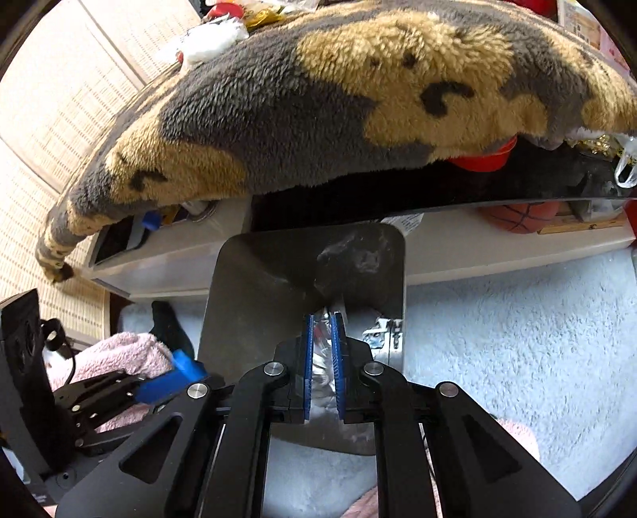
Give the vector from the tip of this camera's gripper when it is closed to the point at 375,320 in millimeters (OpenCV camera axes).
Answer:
(43, 8, 51)

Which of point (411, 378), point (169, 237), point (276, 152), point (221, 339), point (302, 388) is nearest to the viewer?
point (302, 388)

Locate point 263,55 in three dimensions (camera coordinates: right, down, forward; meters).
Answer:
(-0.026, -0.098, 0.083)

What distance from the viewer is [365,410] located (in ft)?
0.22

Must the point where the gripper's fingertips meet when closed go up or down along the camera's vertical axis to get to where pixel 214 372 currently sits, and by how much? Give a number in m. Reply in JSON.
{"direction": "down", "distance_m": 0.070}

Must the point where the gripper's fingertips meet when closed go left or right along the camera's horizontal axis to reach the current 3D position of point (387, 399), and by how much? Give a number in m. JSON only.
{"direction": "right", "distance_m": 0.020}

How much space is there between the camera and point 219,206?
30.2 centimetres

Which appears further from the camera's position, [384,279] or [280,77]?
[384,279]

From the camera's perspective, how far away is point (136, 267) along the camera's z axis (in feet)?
1.19

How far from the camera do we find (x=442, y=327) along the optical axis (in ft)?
1.19

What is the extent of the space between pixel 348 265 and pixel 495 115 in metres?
0.16

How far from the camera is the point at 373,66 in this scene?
7.8 centimetres

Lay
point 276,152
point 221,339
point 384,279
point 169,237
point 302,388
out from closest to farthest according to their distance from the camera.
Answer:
point 302,388, point 276,152, point 384,279, point 221,339, point 169,237

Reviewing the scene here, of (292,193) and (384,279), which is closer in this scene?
(384,279)

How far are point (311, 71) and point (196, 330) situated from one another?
562 mm

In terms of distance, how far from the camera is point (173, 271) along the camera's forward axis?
0.38 metres

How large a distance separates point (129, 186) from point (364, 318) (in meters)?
0.21

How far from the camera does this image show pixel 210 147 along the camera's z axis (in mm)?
119

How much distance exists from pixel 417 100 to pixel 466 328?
37.6cm

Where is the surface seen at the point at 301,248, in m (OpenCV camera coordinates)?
(-0.015, -0.013, 0.227)

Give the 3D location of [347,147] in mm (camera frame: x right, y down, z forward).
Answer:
(17, -63, 125)

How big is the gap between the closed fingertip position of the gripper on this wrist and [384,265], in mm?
91

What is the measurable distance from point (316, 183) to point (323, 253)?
7.6 centimetres

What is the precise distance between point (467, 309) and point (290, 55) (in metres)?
0.42

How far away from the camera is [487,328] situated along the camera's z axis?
0.33m

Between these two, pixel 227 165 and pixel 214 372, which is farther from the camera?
pixel 214 372

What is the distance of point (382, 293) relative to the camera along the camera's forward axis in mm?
186
